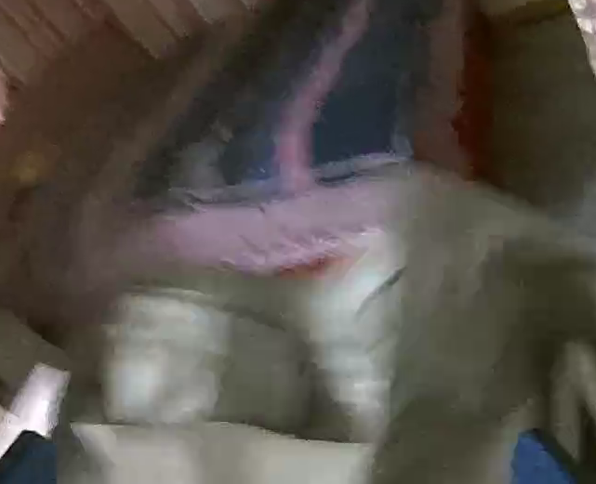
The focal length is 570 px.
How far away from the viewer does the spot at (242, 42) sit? The spot at (242, 42) sits about 2.370m away.
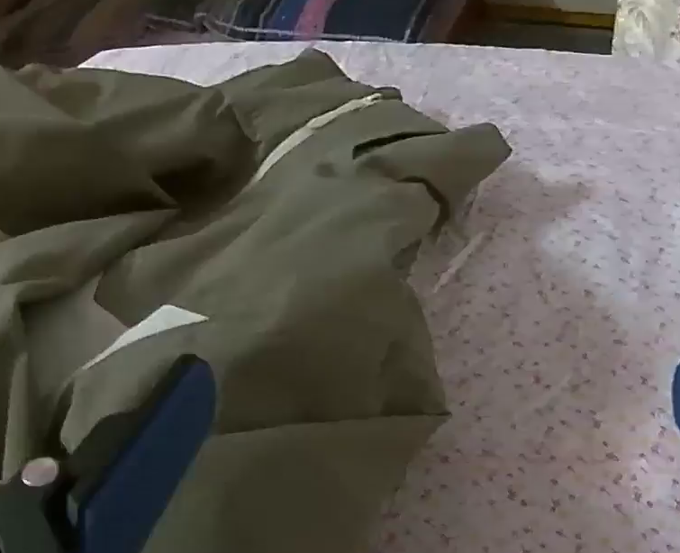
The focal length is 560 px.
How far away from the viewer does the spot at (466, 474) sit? The spot at (466, 474) sits about 0.227m away.
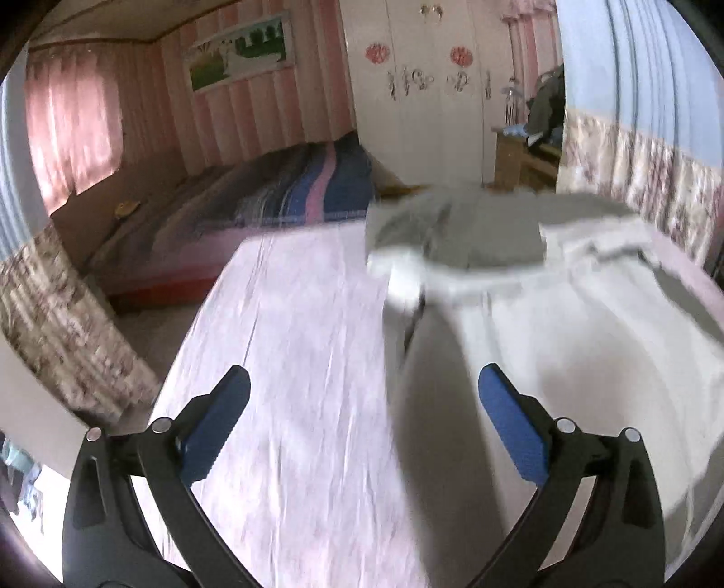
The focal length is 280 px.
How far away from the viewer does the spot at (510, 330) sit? The spot at (510, 330) sits about 0.273m away.
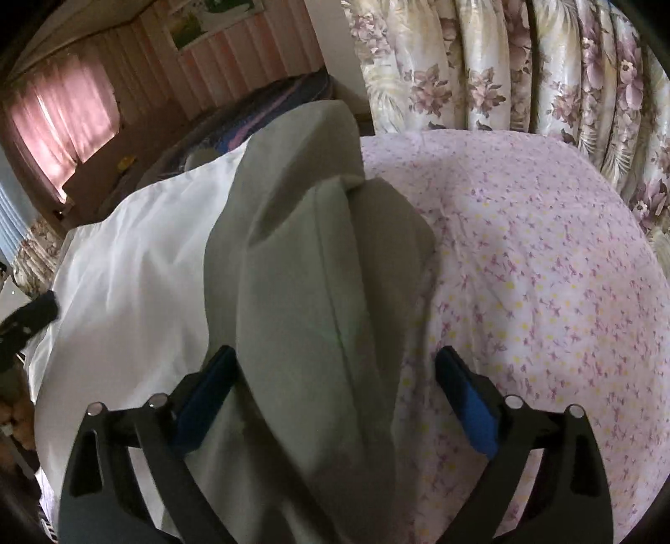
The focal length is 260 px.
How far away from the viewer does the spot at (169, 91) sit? The spot at (169, 91) sits about 2.288m away.
